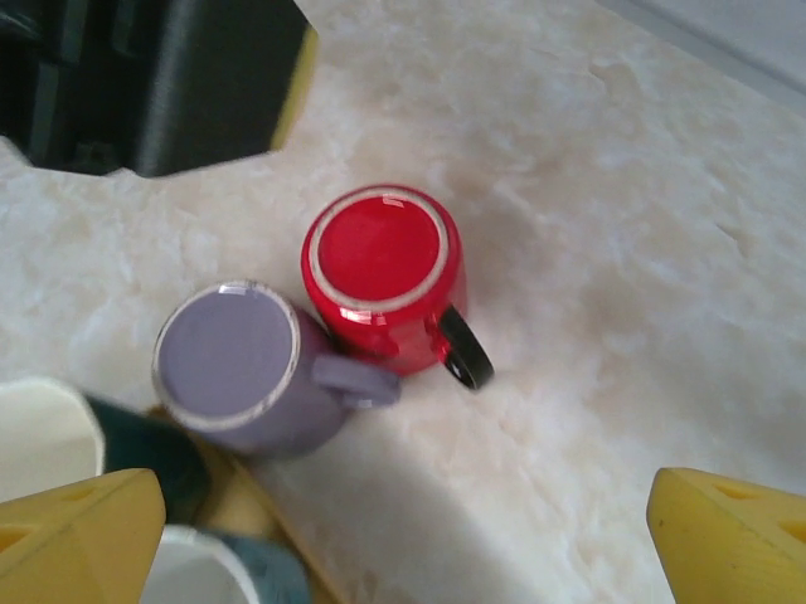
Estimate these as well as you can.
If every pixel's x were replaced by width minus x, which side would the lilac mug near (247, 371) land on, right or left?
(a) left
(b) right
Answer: b
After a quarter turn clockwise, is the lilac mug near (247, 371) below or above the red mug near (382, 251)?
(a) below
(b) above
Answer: b
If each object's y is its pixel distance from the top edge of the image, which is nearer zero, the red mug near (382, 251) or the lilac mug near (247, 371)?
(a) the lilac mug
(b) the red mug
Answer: b
